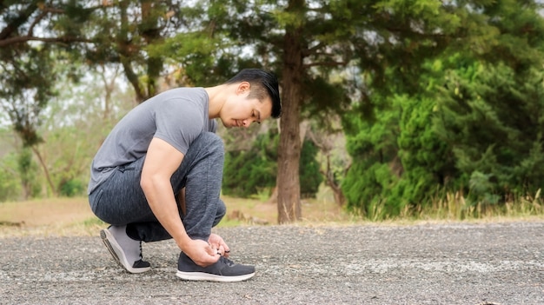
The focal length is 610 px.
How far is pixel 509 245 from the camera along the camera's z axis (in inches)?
146

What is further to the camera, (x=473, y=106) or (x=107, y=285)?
(x=473, y=106)

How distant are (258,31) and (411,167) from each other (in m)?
5.66

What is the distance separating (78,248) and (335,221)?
2946 mm

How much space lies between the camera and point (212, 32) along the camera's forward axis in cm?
768

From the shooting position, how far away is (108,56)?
9570 mm

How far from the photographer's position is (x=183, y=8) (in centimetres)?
831

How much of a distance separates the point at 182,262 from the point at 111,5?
7.26 meters

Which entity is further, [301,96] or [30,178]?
[30,178]

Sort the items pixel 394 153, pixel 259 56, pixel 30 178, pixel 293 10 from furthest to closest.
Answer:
1. pixel 30 178
2. pixel 394 153
3. pixel 259 56
4. pixel 293 10

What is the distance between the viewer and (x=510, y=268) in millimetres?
2887

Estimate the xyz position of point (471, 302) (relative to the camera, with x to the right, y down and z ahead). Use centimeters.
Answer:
(70, 53, 213)

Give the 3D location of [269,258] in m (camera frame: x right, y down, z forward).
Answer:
(-0.01, 0.57, 3.26)

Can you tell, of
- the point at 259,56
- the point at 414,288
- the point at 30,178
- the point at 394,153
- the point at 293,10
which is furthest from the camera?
the point at 30,178

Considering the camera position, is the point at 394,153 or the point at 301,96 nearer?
the point at 301,96

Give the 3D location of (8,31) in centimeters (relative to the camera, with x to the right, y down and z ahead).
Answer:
(-421, -193, 973)

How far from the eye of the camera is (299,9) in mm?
7254

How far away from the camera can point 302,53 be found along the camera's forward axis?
8.78 meters

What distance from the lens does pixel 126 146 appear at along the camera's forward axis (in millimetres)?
2543

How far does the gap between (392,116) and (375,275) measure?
38.4 ft

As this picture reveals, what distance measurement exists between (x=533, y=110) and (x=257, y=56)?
4731 mm

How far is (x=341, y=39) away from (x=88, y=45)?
4.42 meters

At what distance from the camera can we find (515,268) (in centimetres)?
288
